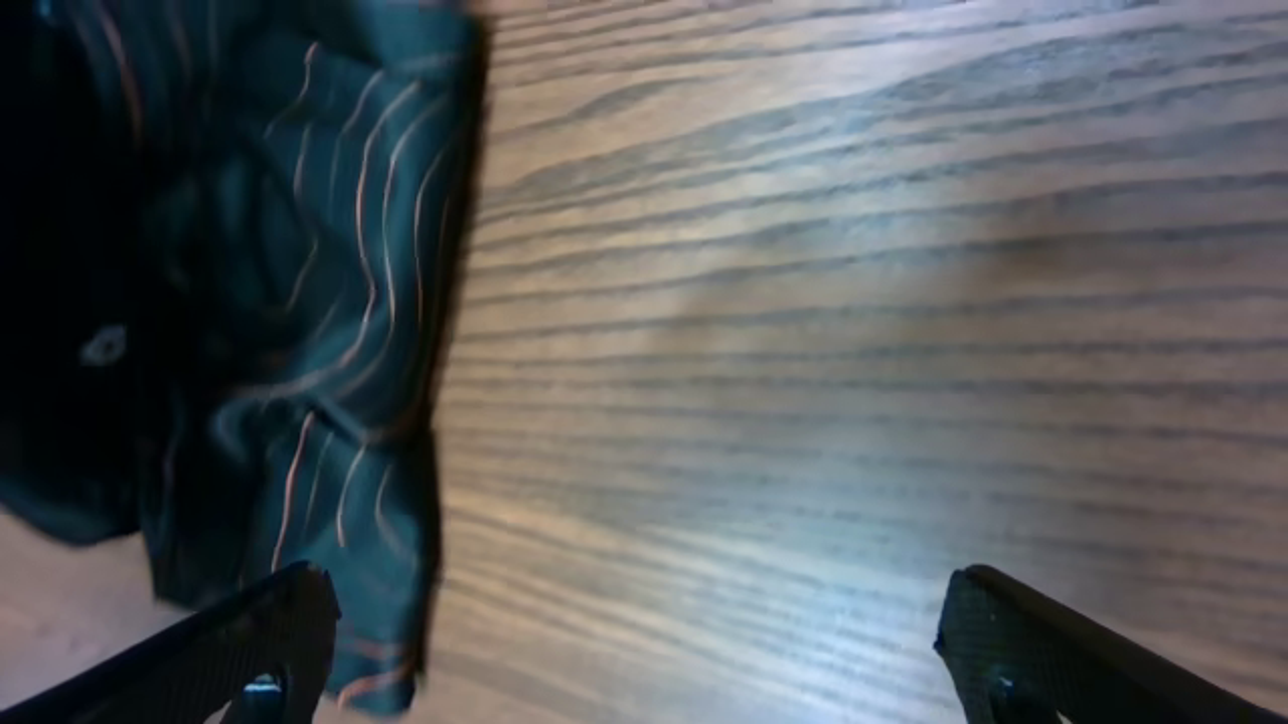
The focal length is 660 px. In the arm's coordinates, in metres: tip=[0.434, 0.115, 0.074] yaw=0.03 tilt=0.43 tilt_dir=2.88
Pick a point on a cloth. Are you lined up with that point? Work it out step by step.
Cloth: at (234, 212)
Spot straight below the gripper: (766, 410)
Error right in the image ≈ -0.179 m
Error up in the image ≈ 0.043 m
Image right, in the arm's axes = (cos(yaw), sin(yaw)) = (cos(0.03), sin(0.03)) = (1.000, 0.030)
Image up, in the arm's axes = (-sin(yaw), cos(yaw)) = (-0.030, 1.000)
Move = error right × image right + error up × image up = -0.179 × (1.000, 0.030) + 0.043 × (-0.030, 1.000) = (-0.180, 0.038) m
Target = tip + move = (0.434, 0.115) + (-0.180, 0.038) = (0.254, 0.153) m
Distance to move = √((-0.180)² + 0.038²) = 0.184 m
Lined up (within 0.02 m)? 0.184 ≥ 0.02, so no
